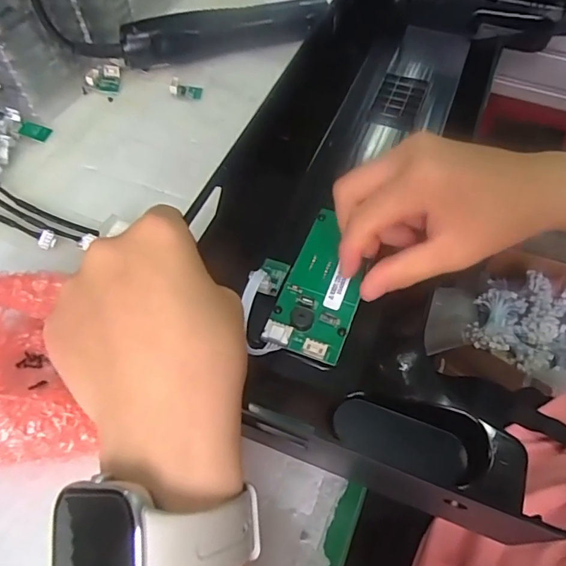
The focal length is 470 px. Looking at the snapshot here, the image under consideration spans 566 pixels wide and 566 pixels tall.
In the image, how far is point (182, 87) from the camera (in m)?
0.421

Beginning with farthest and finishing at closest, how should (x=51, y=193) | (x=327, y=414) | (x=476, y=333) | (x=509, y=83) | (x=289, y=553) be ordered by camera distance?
1. (x=476, y=333)
2. (x=509, y=83)
3. (x=51, y=193)
4. (x=327, y=414)
5. (x=289, y=553)

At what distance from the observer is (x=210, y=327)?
17.9cm

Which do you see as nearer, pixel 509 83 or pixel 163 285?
pixel 163 285

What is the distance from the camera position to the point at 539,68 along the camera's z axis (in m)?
0.526

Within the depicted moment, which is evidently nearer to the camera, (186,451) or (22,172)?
(186,451)

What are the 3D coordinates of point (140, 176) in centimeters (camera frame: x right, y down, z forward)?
(-11.1, -8.2, 36.7)

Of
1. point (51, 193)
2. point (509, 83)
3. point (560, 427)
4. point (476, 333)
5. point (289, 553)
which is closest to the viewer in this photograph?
point (289, 553)

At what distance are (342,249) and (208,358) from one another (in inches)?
5.22

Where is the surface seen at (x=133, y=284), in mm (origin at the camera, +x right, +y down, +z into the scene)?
(-56, 1, 178)

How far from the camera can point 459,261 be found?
0.257 metres

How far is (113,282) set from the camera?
0.181 metres

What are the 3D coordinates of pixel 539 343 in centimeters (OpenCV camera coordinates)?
(49.0, 11.5, 90.6)

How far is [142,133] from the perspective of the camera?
396mm

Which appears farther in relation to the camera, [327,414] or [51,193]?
[51,193]

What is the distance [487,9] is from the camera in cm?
47.0

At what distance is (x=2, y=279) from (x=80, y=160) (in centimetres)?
16.2

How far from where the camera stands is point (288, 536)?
0.225 meters

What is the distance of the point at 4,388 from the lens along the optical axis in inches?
9.60

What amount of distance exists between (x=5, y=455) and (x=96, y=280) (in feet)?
0.332

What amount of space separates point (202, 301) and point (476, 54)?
17.18 inches

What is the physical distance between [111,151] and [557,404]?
0.437 m

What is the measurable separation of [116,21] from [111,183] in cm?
19.6
